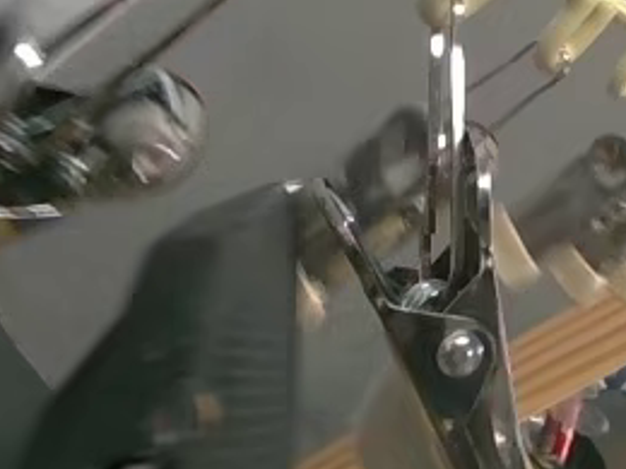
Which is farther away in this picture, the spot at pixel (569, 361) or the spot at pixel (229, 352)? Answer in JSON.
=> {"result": "spot at pixel (569, 361)"}
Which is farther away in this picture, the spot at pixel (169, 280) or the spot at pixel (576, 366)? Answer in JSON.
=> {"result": "spot at pixel (576, 366)"}
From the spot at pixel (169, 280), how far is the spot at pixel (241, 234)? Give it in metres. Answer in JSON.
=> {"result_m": 0.010}
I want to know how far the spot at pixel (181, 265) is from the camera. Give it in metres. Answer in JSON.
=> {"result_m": 0.093}
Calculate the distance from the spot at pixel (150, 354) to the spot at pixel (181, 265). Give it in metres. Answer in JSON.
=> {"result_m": 0.012}
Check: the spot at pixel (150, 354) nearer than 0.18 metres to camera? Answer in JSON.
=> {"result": true}
